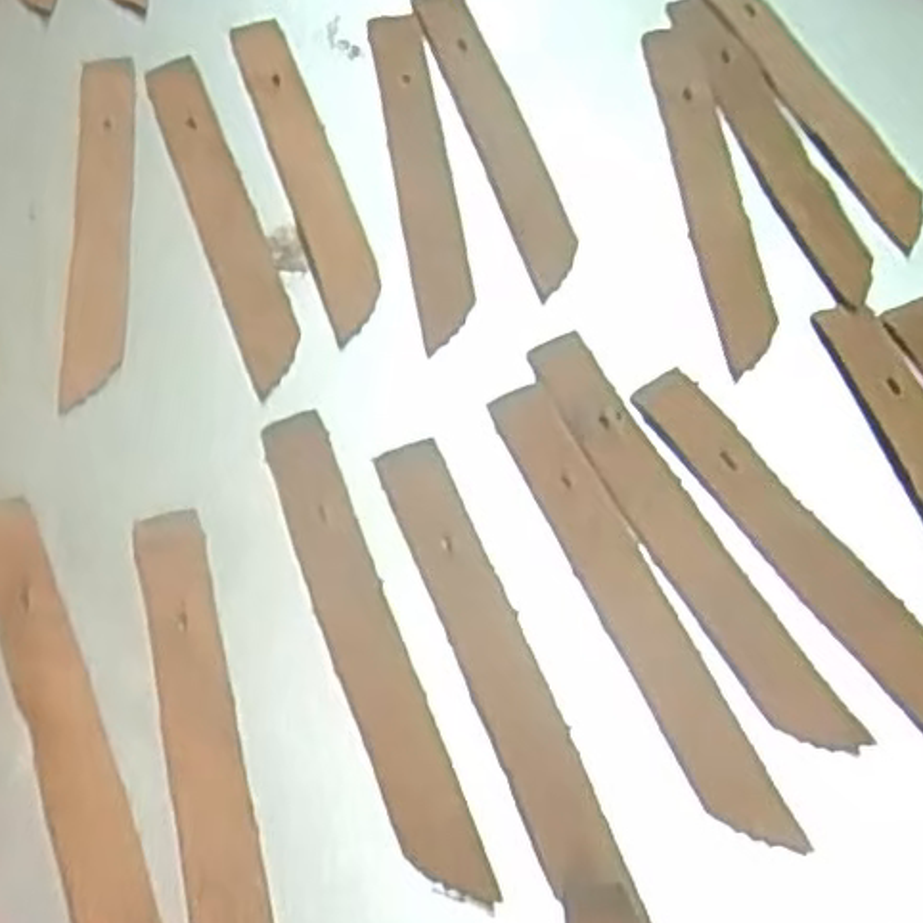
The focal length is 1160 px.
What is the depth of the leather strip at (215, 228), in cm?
34.5
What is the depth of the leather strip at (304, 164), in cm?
35.2
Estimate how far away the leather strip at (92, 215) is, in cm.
34.5
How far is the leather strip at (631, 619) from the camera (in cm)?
27.9
